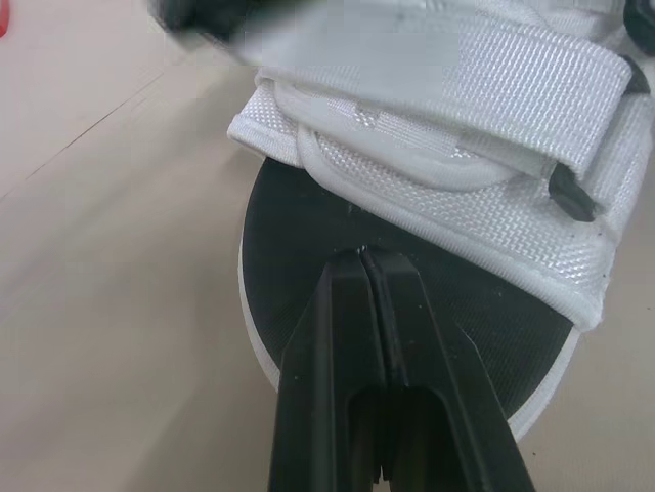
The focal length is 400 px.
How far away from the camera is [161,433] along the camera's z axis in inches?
4.33

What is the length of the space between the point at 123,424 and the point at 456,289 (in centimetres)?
9.9

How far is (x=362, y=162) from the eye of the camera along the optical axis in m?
0.102

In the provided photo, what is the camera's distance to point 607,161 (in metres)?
0.088

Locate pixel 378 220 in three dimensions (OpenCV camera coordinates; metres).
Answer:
(0.012, -0.006, 0.105)

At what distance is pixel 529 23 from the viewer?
0.317 ft

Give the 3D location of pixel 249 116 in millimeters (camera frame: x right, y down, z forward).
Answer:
(-25, -38, 122)

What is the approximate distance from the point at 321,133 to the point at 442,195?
1.40 inches

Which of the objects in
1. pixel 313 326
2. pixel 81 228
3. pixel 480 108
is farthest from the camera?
pixel 81 228

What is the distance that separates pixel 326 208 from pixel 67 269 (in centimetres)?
11.5

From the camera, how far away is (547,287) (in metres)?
0.088

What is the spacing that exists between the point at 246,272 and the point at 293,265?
13mm

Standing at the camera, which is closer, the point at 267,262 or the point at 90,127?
the point at 267,262

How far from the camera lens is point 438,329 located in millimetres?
62

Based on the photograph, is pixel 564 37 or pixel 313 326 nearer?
pixel 313 326

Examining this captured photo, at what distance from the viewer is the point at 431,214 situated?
0.095 meters

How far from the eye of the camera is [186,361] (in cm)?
12.1

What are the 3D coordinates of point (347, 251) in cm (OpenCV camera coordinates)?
(0.3, 0.2, 8.5)

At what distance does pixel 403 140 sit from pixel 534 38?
0.036 m

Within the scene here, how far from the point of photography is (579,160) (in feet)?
0.273

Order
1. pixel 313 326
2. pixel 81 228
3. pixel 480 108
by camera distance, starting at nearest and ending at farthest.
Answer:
pixel 313 326 < pixel 480 108 < pixel 81 228

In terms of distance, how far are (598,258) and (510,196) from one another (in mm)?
24
